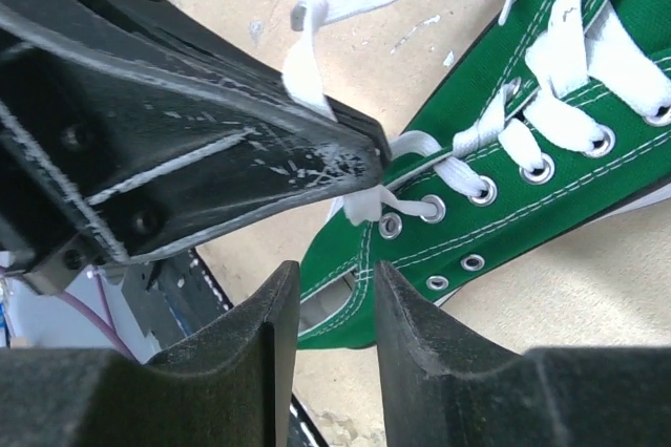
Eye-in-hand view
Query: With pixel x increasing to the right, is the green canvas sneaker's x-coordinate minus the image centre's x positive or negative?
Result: positive
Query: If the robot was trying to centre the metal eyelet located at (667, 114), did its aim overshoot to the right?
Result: no
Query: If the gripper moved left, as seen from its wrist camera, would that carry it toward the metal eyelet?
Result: no
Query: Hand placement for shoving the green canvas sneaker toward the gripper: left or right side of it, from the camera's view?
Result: right
